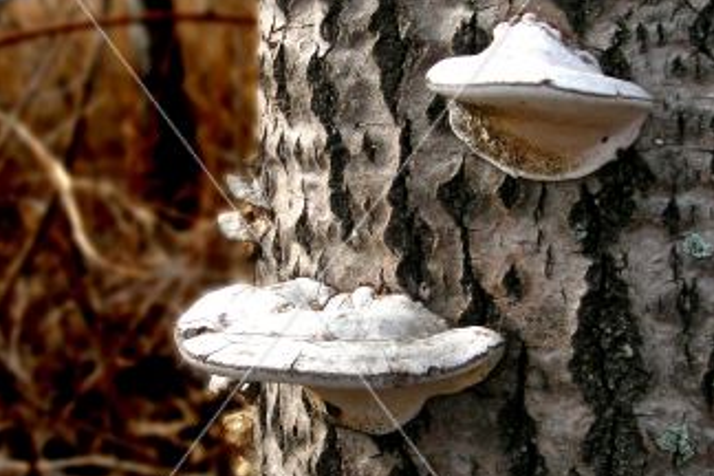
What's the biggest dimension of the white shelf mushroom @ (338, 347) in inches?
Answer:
About 4.1 inches.
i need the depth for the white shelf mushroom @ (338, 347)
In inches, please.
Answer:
About 20.8 inches.
